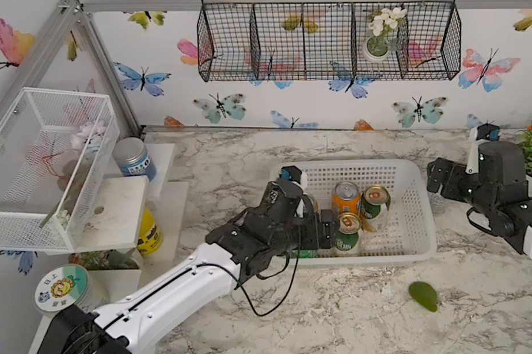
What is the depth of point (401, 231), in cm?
101.9
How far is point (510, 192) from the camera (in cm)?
65.9
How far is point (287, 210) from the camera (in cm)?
65.3
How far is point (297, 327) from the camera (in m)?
0.881
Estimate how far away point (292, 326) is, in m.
0.882
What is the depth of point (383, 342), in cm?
86.2
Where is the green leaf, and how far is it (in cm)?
(426, 296), 91.1 cm
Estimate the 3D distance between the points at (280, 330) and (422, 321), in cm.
29.1
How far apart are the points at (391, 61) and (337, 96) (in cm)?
21.0
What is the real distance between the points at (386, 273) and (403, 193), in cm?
19.7
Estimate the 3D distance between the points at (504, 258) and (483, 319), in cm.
16.2
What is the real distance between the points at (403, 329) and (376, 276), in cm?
12.4
